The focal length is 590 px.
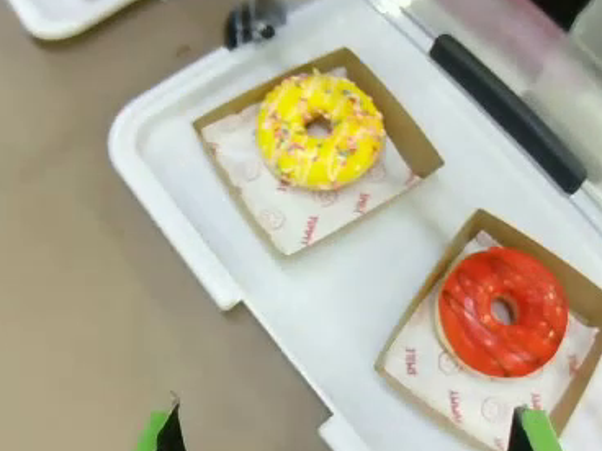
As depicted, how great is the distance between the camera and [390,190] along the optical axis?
445mm

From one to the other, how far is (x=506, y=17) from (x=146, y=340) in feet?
1.024

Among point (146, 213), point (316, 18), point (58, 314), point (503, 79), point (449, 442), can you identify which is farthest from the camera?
point (316, 18)

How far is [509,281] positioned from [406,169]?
0.122 m

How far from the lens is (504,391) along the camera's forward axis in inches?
15.28

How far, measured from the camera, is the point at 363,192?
444 mm

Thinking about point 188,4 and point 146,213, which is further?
point 188,4

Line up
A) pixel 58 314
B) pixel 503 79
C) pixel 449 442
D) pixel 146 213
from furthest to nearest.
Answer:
1. pixel 146 213
2. pixel 58 314
3. pixel 449 442
4. pixel 503 79

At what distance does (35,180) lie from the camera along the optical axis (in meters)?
0.449

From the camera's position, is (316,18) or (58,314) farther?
(316,18)

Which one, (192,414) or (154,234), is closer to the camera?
(192,414)

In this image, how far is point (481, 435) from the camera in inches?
14.77

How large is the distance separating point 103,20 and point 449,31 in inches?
14.46

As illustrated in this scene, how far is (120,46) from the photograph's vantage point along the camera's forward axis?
501 mm

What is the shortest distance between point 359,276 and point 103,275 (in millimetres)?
187

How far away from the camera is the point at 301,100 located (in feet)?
1.425

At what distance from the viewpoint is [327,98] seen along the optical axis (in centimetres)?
43.5

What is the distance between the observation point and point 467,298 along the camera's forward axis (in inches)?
14.88

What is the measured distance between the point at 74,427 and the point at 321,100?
297mm

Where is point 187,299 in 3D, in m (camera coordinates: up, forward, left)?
(-0.053, 0.415, 0.082)

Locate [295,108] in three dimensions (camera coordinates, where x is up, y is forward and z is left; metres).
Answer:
(0.086, 0.432, 0.005)

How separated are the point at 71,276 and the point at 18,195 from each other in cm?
8.9

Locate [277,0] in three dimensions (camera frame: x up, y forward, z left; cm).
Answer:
(17.7, 44.2, 2.0)
